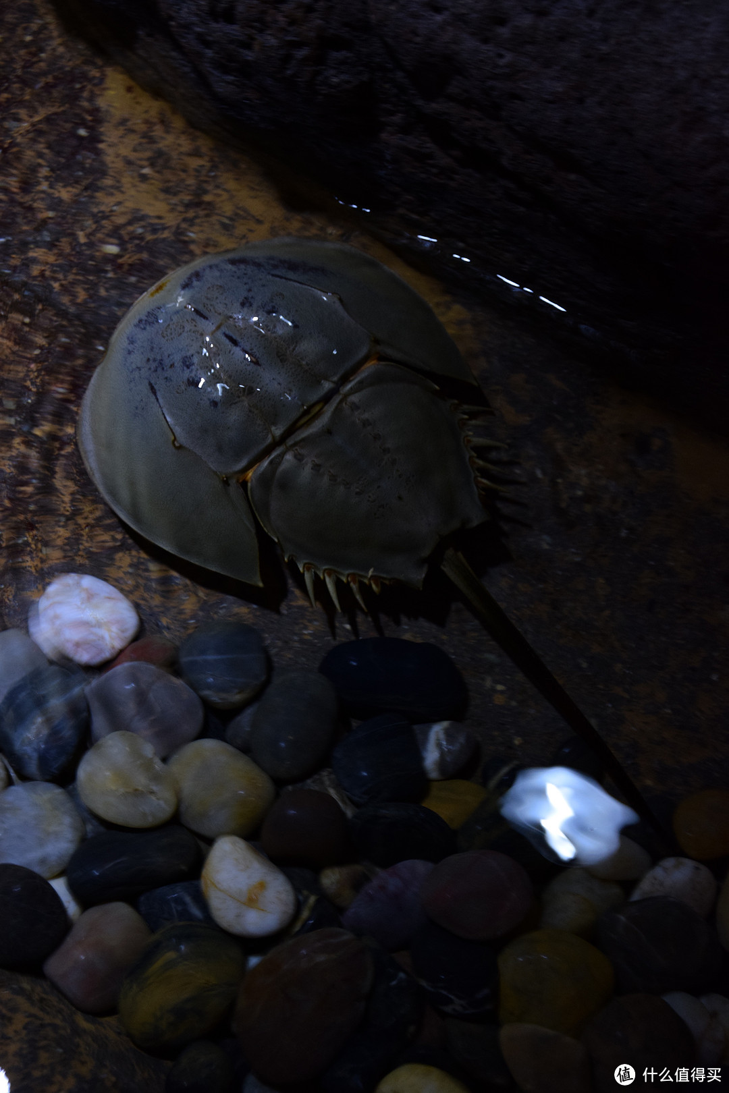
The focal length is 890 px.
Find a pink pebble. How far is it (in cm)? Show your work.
Pixel: (478, 894)
Opposite edges: (421, 895), (532, 893)
Size in the image = sqrt((532 - 421)**2 + (895 - 893)**2) = 111 px
Actual size ~ 5.8 cm
Distance from the camera = focal length * actual size / size in the image = 890 * 5.8 / 111 = 46.5 cm
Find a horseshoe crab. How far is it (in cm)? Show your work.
Pixel: (301, 431)
Opposite edges: (134, 308), (651, 816)
Size in the image = sqrt((651 - 134)**2 + (816 - 308)**2) = 725 px
Actual size ~ 40.9 cm
Distance from the camera = focal length * actual size / size in the image = 890 * 40.9 / 725 = 50.2 cm
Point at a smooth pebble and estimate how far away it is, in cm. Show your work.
Pixel: (180, 986)
Opposite edges: (134, 1043), (224, 934)
Size in the image = sqrt((224 - 134)**2 + (1043 - 934)**2) = 141 px
Actual size ~ 7.0 cm
Distance from the camera = focal length * actual size / size in the image = 890 * 7.0 / 141 = 44.2 cm
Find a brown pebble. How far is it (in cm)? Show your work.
Pixel: (303, 1004)
Opposite edges: (256, 1075), (349, 934)
Size in the image = sqrt((349 - 256)**2 + (1075 - 934)**2) = 169 px
Actual size ~ 8.3 cm
Distance from the camera = focal length * actual size / size in the image = 890 * 8.3 / 169 = 43.7 cm
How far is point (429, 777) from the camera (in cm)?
50.1
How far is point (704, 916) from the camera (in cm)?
45.9
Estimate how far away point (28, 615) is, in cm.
53.7
